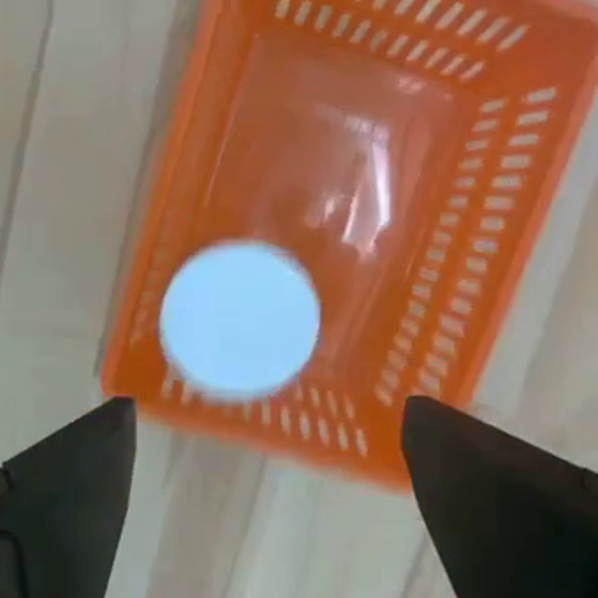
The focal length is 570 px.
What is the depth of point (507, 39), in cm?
17.4
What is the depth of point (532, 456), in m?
0.077
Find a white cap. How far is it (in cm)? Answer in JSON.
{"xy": [240, 313], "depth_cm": 16.2}
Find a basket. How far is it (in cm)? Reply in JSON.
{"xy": [377, 122], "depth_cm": 21.7}
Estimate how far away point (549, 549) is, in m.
0.066
